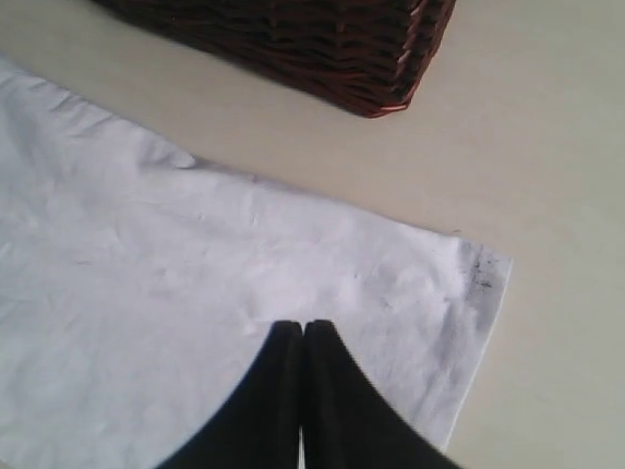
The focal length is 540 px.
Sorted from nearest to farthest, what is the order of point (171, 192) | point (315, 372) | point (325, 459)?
1. point (325, 459)
2. point (315, 372)
3. point (171, 192)

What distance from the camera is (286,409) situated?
3.26 inches

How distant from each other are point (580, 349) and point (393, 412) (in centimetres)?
29.8

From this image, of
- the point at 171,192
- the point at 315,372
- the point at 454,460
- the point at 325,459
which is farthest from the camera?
the point at 171,192

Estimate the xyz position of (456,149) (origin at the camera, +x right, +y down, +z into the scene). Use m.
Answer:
(0.102, -0.060, 0.382)

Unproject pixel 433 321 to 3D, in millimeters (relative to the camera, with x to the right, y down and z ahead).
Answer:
(76, 54, 342)

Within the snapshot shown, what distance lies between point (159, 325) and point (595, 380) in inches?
10.44

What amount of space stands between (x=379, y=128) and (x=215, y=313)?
17.4 centimetres

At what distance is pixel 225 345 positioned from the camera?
33.5 cm

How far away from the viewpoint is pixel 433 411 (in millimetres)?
324

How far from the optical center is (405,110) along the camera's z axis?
1.285 ft

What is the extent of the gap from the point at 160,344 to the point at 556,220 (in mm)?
269

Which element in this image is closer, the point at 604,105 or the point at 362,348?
the point at 362,348

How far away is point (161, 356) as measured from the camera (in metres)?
0.33

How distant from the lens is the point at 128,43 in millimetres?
409

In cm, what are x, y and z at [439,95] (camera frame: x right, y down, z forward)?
(9.3, -10.3, 39.7)

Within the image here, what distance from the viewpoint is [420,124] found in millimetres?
388

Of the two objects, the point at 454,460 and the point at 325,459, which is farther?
the point at 454,460

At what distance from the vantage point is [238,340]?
1.103 feet

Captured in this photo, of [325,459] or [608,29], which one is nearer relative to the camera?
[325,459]

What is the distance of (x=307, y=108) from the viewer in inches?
15.42

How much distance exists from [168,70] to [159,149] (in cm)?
6.8

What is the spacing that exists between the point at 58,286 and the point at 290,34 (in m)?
0.22
